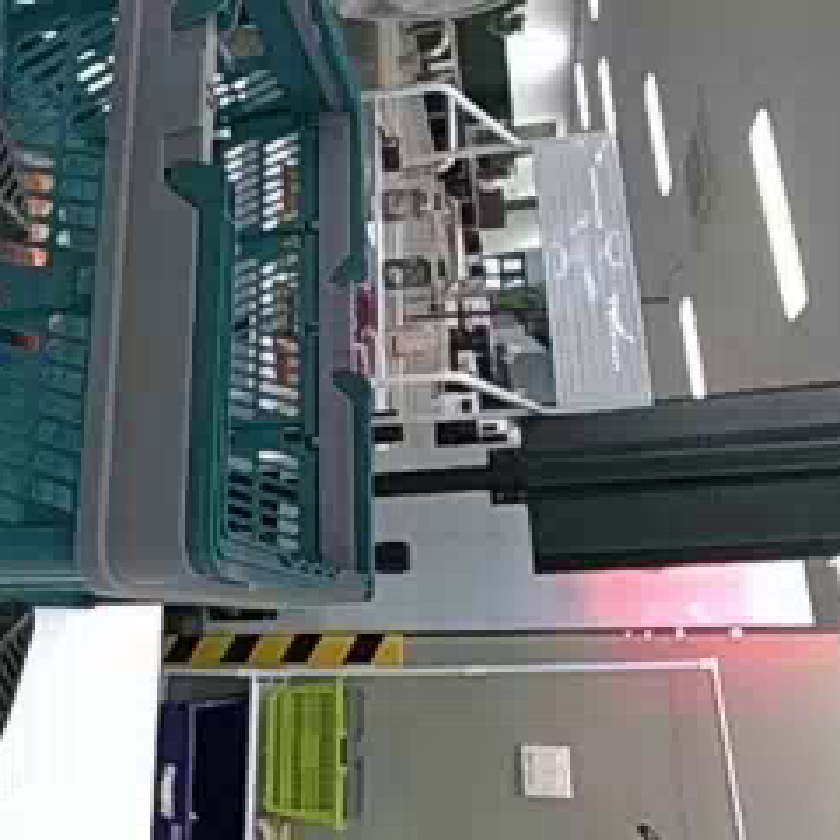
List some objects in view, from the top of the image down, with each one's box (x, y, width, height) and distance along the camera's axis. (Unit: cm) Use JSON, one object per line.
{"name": "whiteboard", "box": [536, 133, 115, 280], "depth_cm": 174.0}
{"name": "green plastic crate", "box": [262, 679, 88, 151], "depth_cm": 186.5}

